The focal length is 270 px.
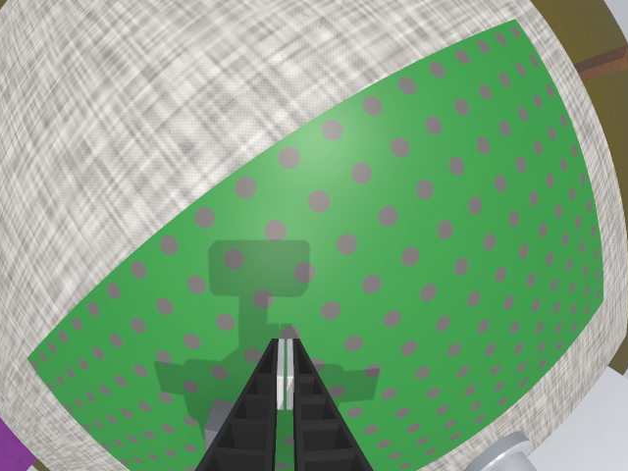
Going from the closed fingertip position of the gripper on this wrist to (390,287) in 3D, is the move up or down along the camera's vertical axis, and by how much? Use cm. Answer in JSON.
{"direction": "up", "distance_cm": 2.4}

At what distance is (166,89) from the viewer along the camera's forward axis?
0.12 meters

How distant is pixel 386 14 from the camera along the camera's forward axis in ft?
0.40

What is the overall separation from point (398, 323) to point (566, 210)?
0.17 meters

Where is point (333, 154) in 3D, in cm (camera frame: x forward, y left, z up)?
(13.0, -1.0, 4.0)

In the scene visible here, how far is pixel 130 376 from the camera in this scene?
0.14 meters

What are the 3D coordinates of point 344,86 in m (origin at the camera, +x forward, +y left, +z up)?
(0.126, -0.017, 0.076)

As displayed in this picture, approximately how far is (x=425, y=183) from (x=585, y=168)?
0.18m

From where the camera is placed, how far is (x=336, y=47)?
12.2 cm

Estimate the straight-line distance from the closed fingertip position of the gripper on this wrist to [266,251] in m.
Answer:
0.05

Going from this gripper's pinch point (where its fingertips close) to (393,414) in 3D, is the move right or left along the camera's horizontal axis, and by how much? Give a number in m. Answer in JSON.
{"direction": "right", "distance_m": 0.071}

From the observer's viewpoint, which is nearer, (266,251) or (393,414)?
(266,251)

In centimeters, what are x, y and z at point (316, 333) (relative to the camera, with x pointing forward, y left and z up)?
(14.3, -0.2, -5.3)

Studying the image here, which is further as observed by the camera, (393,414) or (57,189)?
(393,414)

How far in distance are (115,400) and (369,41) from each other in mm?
298

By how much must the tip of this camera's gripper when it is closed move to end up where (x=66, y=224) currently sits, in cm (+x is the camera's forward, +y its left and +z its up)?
(1.2, 14.4, 5.9)

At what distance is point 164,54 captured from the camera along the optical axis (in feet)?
0.37

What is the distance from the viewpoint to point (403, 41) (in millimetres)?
124

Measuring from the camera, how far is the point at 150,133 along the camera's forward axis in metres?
0.12

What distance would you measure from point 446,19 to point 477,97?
5.7 cm

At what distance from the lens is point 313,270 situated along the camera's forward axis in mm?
138

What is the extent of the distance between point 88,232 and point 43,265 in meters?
0.06

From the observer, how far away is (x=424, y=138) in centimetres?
13.3

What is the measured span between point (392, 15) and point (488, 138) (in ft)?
0.31
